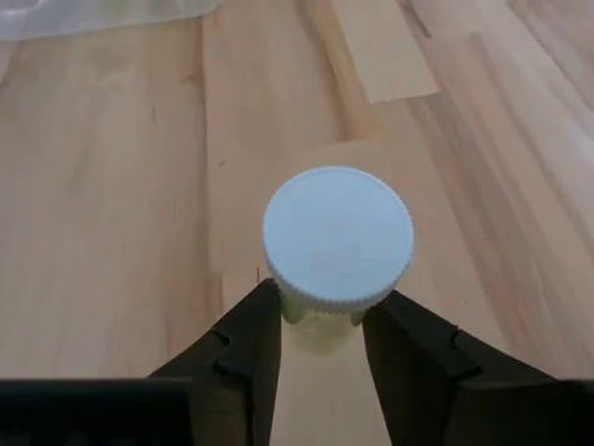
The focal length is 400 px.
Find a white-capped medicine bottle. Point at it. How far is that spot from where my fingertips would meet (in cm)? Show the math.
Where the fingertips would meet: pixel (327, 294), depth ~ 10.9 cm
White-capped medicine bottle: pixel (339, 243), depth ~ 6.8 cm
Forward = object depth - fingertip depth = 6.8 - 10.9 = -4.1 cm
Right of the fingertips ~ -0.2 cm
Down from the fingertips ~ -1.6 cm
Total distance = sqrt(forward**2 + right**2 + down**2) = sqrt((-4.1)**2 + (-0.2)**2 + (-1.6)**2) = 4.4 cm
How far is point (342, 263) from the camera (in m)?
0.066
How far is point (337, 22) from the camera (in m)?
0.271
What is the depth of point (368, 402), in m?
0.144
